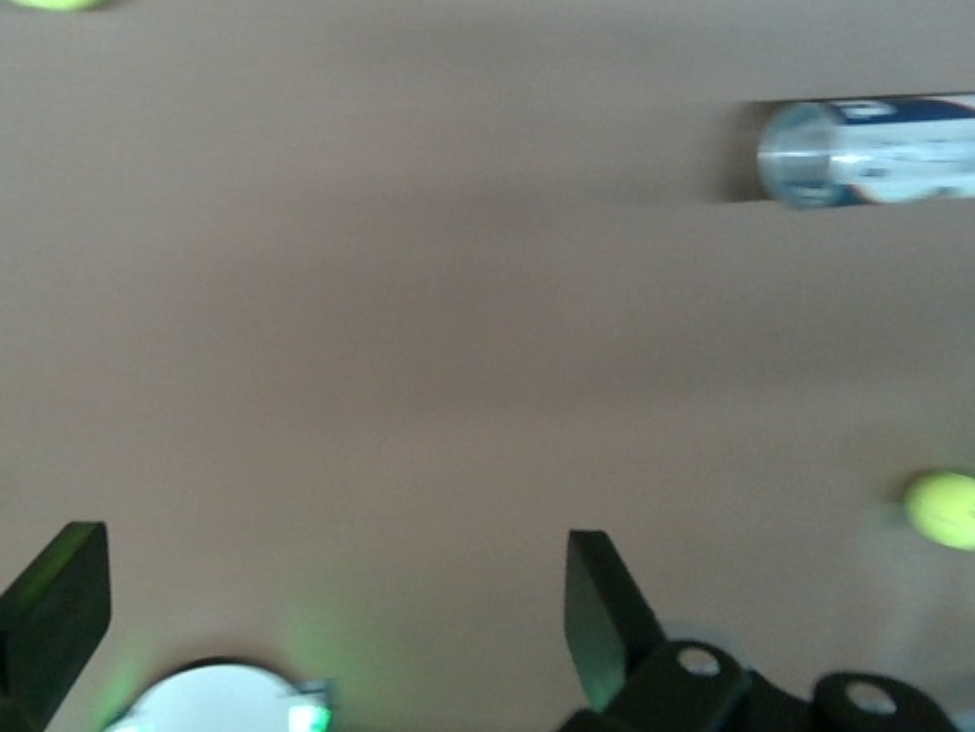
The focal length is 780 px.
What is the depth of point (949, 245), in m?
0.646
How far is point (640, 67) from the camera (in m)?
0.537
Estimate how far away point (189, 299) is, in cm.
54.1
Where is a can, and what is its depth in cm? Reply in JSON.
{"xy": [869, 149], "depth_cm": 51.2}
